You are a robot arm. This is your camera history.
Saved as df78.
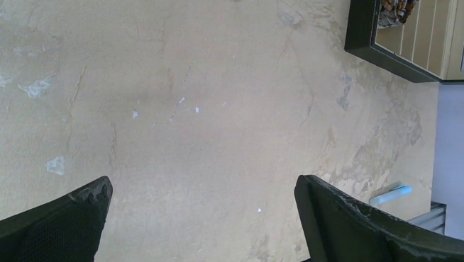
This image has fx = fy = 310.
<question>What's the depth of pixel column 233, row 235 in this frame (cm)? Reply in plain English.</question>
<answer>Approximately 38.9 centimetres.</answer>
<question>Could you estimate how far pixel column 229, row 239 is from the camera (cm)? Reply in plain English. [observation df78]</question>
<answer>38.6 centimetres.</answer>
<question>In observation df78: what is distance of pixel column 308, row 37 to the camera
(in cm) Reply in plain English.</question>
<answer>Its depth is about 44.1 centimetres.</answer>
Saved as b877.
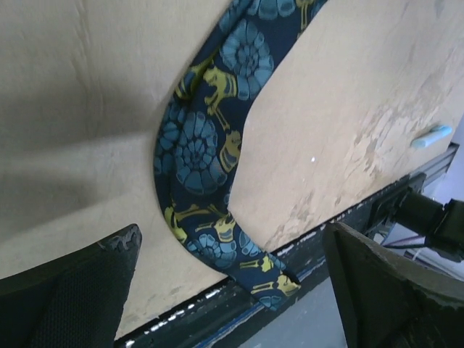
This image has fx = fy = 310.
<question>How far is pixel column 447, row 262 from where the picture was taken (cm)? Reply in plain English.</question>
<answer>68.3 centimetres.</answer>
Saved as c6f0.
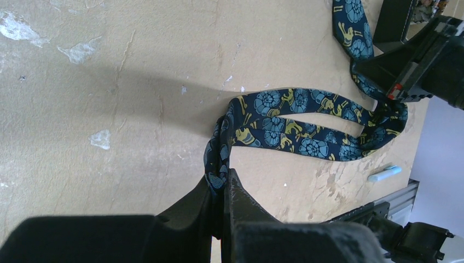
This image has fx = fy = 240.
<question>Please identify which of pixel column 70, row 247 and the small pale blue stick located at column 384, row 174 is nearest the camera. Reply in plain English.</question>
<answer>That would be pixel column 70, row 247.</answer>
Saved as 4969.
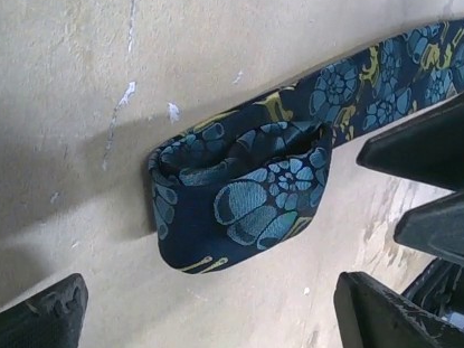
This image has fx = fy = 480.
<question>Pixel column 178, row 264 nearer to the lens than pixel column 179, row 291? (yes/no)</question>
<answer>Yes</answer>
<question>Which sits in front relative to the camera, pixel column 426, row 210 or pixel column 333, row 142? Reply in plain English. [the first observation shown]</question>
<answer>The closer one is pixel column 333, row 142.</answer>
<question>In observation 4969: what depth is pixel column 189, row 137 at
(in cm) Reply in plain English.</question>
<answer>Pixel column 189, row 137 sits about 17.9 centimetres away.</answer>
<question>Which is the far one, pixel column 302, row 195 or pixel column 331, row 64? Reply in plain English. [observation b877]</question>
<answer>Pixel column 302, row 195 is more distant.</answer>
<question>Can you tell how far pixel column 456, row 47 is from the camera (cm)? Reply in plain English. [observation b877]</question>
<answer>41.0 centimetres, roughly.</answer>
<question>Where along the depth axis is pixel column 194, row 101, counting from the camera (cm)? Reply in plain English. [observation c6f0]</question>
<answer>Approximately 23.8 centimetres.</answer>
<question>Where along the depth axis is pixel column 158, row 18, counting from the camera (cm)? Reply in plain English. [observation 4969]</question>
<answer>Somewhere near 16.4 centimetres.</answer>
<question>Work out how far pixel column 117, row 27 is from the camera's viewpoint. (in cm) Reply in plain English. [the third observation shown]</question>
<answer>It's roughly 18.6 centimetres from the lens.</answer>
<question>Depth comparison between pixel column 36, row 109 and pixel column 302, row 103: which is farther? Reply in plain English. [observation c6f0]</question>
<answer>My answer is pixel column 302, row 103.</answer>
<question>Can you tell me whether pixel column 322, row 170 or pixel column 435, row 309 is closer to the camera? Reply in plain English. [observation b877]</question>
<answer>Pixel column 435, row 309 is nearer the lens.</answer>
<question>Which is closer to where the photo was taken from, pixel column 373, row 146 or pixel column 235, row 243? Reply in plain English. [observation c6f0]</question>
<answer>Pixel column 235, row 243 is nearer.</answer>
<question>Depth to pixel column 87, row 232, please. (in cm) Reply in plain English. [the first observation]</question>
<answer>Looks like 11.9 centimetres.</answer>
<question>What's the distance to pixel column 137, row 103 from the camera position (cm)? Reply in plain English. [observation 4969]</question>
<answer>16.5 centimetres, roughly.</answer>
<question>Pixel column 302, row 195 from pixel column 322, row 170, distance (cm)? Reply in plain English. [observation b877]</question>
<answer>roughly 3.3 centimetres</answer>
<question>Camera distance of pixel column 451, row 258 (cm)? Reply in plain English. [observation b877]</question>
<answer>The depth is 42.1 centimetres.</answer>
